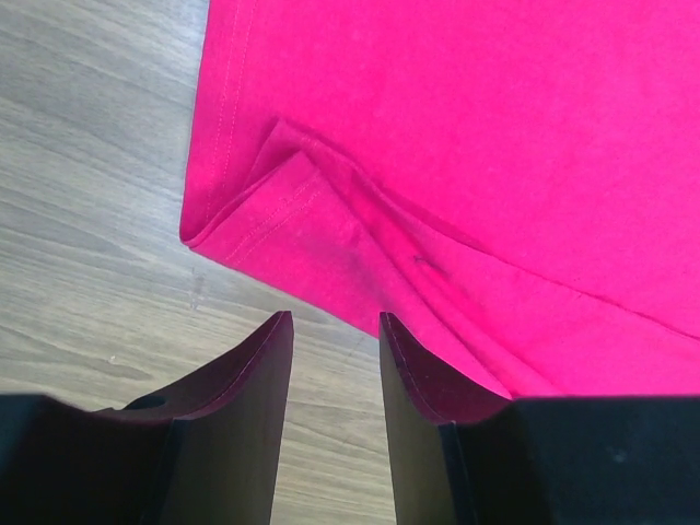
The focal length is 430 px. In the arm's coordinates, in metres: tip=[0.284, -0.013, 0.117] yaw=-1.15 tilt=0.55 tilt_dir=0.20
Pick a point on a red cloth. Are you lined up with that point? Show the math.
Red cloth: pixel (470, 168)
Going straight down, the gripper lands at: (319, 251)
Gap right in the picture ≈ 0.087 m
Gap up in the picture ≈ 0.041 m
Picture right, in the arm's axes = (cos(yaw), sin(yaw)) = (cos(-1.15), sin(-1.15)) = (0.408, -0.913)
Picture up, in the arm's axes = (-sin(yaw), cos(yaw)) = (0.913, 0.408)
Move = gap right × picture right + gap up × picture up = 0.087 × (0.408, -0.913) + 0.041 × (0.913, 0.408) = (0.073, -0.063) m
Target = tip + move = (0.284, -0.013) + (0.073, -0.063) = (0.357, -0.076) m
Length of the move = √(0.073² + (-0.063)²) = 0.096 m
Lined up (within 0.02 m)? 0.096 ≥ 0.02, so no
